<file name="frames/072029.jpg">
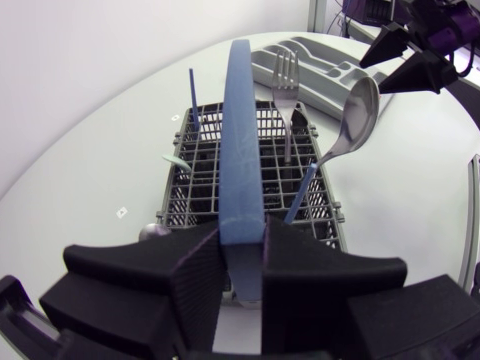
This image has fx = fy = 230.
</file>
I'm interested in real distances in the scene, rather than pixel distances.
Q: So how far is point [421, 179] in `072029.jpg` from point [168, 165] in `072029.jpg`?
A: Just about 46.0 cm.
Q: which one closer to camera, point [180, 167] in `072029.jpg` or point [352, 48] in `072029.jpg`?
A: It's point [180, 167] in `072029.jpg`.
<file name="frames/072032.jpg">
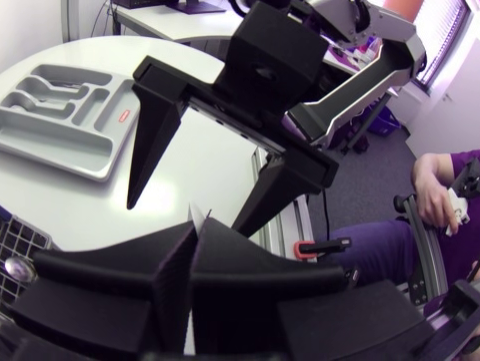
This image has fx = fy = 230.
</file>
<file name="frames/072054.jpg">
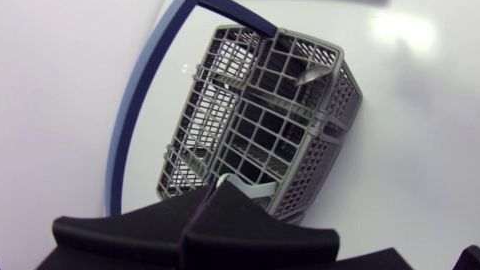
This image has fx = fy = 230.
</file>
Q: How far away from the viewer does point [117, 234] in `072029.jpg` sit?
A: The depth is 30.7 cm.
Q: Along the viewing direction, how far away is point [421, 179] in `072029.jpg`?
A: Approximately 31.8 cm.
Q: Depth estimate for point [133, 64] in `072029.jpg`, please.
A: It's 56.0 cm away.
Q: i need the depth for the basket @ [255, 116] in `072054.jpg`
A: Close to 19.5 cm.
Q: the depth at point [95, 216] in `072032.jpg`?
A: The depth is 30.5 cm.
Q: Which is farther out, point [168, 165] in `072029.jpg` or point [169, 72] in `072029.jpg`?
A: Point [169, 72] in `072029.jpg` is further.
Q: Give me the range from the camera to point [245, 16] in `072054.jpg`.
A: Around 15.2 cm.
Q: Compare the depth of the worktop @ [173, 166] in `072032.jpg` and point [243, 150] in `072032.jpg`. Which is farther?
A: That's point [243, 150] in `072032.jpg`.
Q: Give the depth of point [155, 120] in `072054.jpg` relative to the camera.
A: The depth is 51.7 cm.
